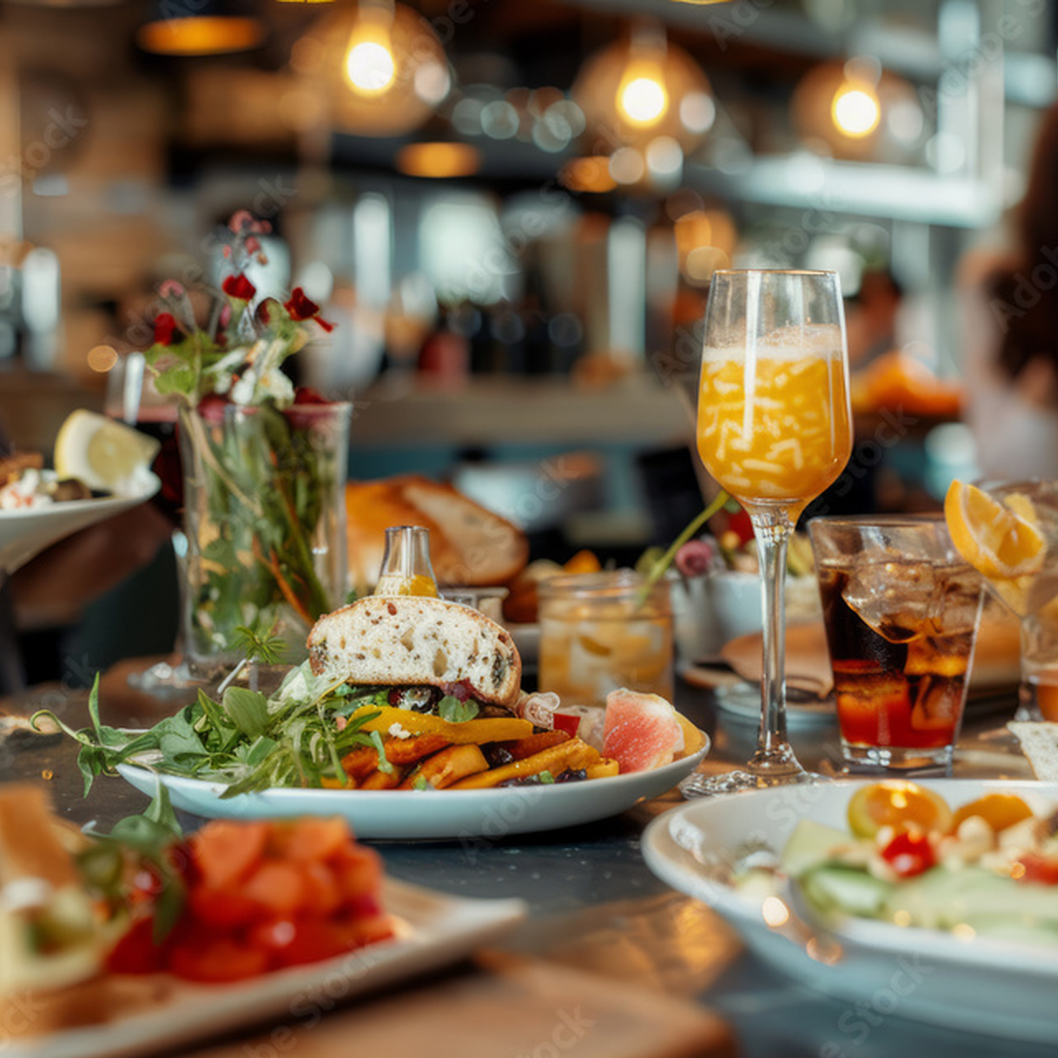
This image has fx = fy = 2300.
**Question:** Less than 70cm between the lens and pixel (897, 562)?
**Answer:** No.

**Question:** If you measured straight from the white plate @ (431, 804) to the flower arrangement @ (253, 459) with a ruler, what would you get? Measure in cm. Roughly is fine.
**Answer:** 37cm.

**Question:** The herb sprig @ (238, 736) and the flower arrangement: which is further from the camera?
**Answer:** The flower arrangement.

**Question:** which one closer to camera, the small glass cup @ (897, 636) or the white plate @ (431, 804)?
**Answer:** The white plate.

